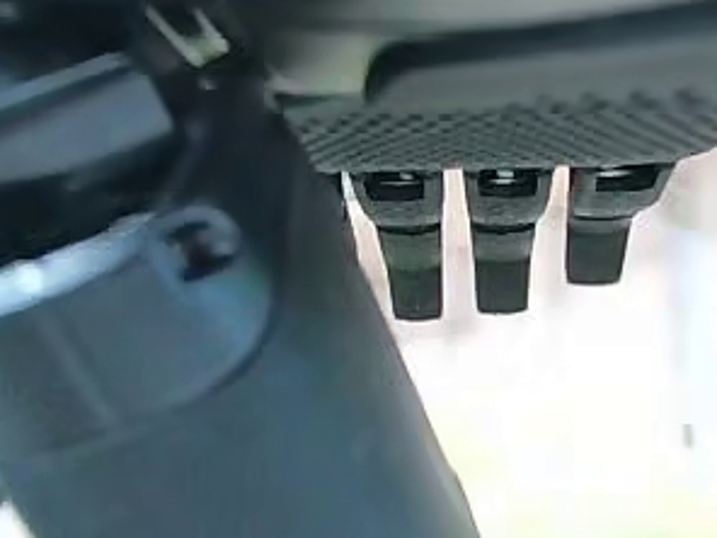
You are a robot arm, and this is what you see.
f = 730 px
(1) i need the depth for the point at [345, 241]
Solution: About 6.9 cm.
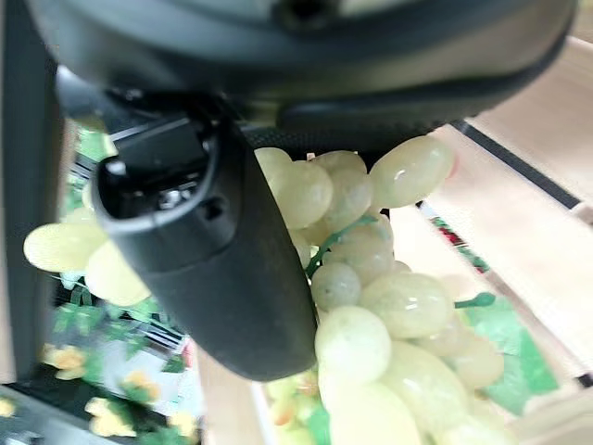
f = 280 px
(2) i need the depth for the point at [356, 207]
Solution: About 9.6 cm.
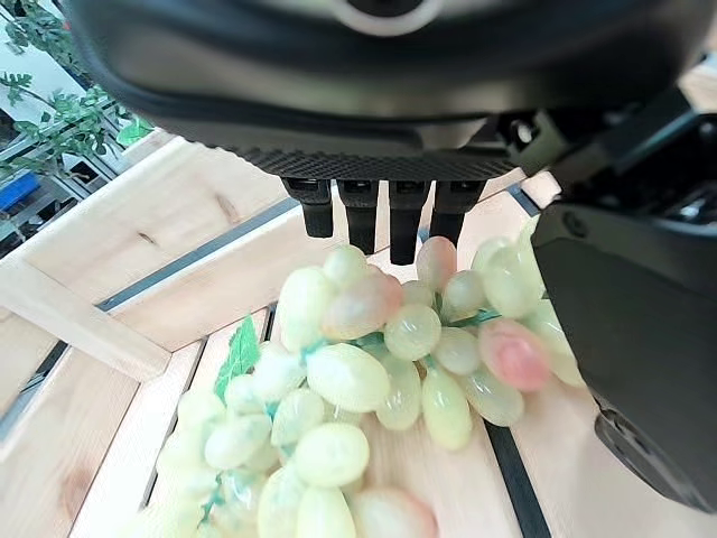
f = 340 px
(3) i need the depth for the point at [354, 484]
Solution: About 11.8 cm.
